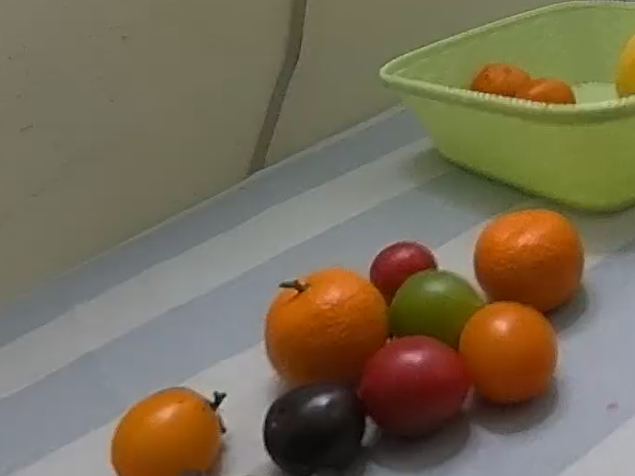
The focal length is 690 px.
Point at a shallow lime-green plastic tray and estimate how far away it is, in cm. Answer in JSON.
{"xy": [597, 154], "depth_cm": 24.0}
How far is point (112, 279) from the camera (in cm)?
37.6
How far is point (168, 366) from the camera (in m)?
0.275
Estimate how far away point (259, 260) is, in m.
0.332
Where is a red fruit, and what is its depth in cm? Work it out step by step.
Pixel: (413, 383)
Endpoints: (369, 415), (457, 355)
Apparent size = sqrt((457 - 369)^2 + (415 - 355)^2) = 107 px
True size ≈ 3.0 cm
Depth = focal length * true size / apparent size = 690 * 3.0 / 107 = 19.3 cm
